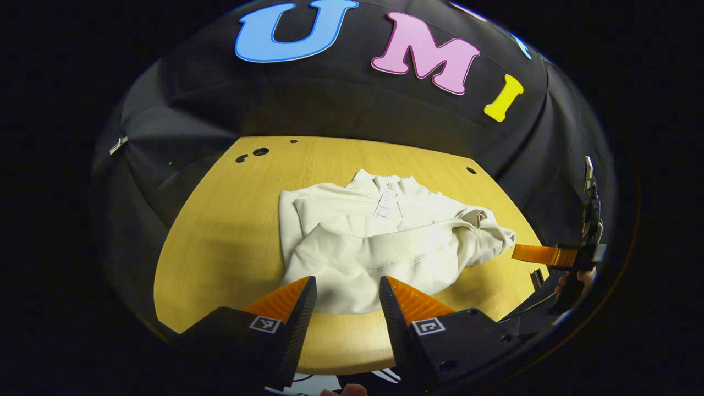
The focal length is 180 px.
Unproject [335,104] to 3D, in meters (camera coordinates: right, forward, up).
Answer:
(-0.051, 0.470, 0.345)

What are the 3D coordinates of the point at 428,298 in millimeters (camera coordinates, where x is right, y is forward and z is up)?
(51, 91, -73)

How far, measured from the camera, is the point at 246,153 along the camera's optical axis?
1.634 feet

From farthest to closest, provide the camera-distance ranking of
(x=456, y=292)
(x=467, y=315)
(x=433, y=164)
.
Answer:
(x=433, y=164)
(x=456, y=292)
(x=467, y=315)

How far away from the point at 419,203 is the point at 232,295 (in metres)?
0.452

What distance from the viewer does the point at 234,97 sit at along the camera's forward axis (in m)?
0.378

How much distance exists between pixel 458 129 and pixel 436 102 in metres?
0.177

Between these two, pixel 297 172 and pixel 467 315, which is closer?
pixel 467 315

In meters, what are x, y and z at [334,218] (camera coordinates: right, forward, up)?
(-0.032, 0.330, -0.035)

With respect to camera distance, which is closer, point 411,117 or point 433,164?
point 411,117

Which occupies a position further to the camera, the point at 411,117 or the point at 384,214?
the point at 411,117

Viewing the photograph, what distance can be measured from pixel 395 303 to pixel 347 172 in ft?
1.386

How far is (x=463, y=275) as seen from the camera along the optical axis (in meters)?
0.268

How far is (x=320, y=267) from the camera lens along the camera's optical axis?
9.16 inches

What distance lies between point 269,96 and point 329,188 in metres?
0.397

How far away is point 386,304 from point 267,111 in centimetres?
63.7

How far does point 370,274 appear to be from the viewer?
0.776 feet

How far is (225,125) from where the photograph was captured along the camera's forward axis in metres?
0.468

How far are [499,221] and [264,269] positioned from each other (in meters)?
0.646

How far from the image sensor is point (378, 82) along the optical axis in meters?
0.392

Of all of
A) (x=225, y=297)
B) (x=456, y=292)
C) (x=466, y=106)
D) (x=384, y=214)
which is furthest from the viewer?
(x=466, y=106)

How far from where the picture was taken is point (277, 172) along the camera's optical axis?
1.446 ft

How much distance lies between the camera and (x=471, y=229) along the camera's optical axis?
1.008ft
